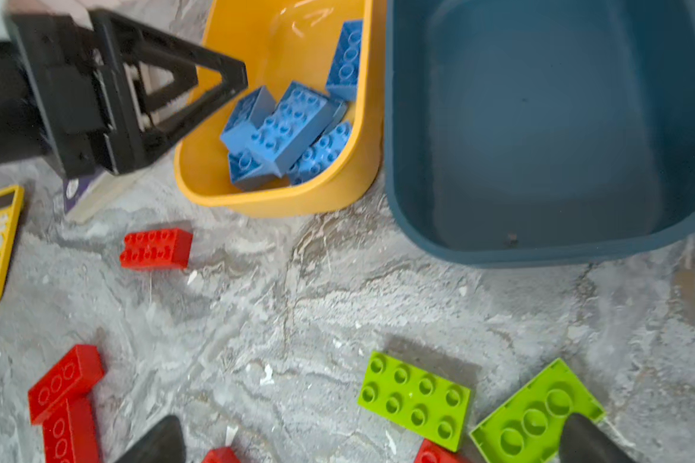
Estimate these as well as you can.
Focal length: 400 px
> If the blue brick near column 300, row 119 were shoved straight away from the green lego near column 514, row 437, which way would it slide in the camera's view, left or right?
left
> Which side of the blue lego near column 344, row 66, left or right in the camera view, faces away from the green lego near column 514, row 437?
left
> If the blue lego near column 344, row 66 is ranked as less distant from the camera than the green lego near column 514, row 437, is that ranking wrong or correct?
wrong
